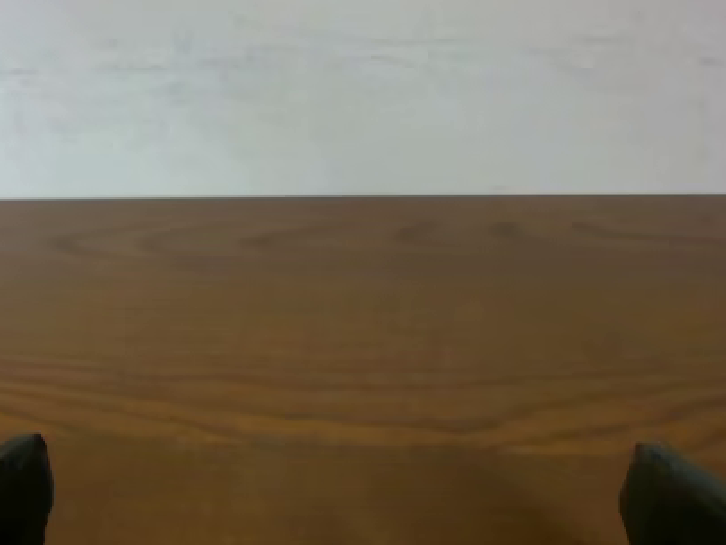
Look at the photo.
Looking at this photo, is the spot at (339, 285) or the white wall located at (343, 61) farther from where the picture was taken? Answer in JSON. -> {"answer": "white wall located at (343, 61)"}
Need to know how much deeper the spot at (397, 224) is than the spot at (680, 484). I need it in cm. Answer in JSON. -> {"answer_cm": 47.0}
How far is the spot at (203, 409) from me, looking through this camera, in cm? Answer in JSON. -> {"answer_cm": 34.8}
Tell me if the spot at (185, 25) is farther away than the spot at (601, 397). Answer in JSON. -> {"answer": true}
